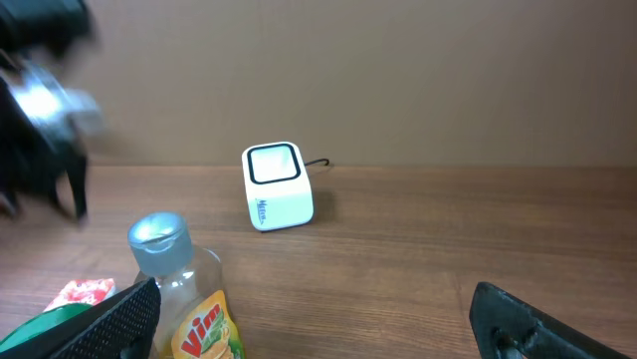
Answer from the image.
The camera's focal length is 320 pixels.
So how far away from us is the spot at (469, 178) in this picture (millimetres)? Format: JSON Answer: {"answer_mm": 549}
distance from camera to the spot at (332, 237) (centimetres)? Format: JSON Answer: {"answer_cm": 42.8}
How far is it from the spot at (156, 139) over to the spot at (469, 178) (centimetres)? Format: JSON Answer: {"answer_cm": 63.0}
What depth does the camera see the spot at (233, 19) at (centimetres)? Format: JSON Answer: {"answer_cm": 55.4}
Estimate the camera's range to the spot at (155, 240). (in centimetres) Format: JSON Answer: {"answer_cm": 17.3}
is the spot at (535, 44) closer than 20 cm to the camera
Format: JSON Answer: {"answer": false}
